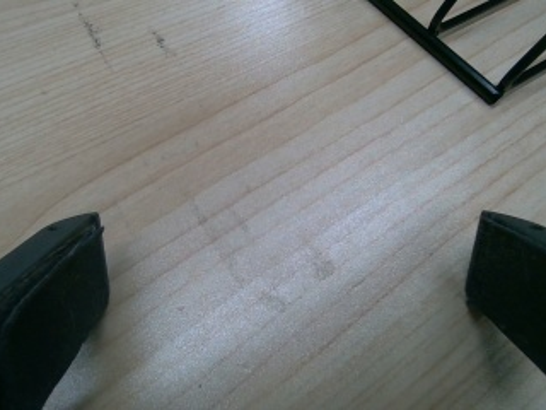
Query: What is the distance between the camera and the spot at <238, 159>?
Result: ~0.117 meters.
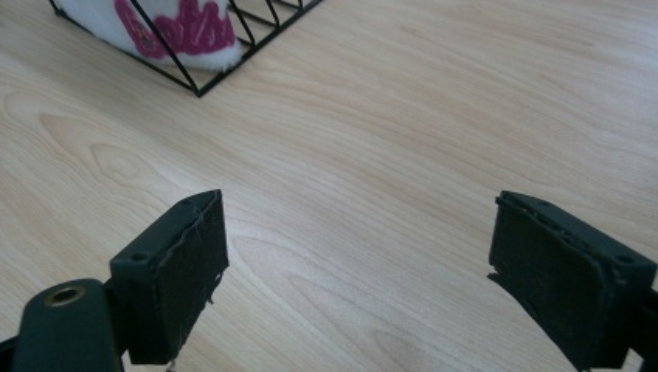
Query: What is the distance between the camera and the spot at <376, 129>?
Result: ~0.226 meters.
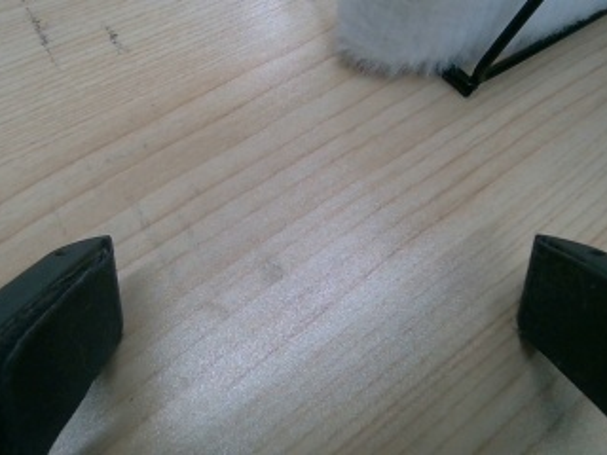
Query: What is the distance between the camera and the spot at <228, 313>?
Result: ~0.100 meters.
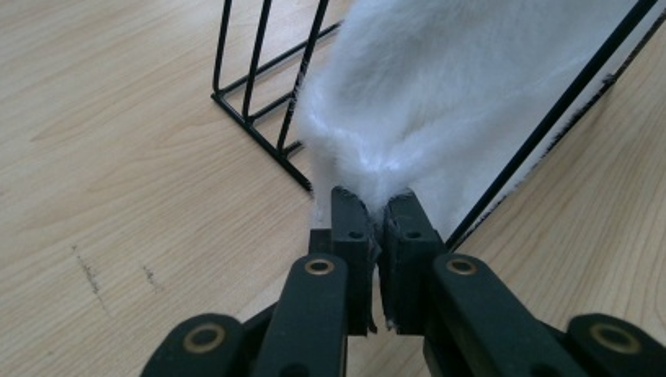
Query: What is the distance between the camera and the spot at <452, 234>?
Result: ~0.131 meters.
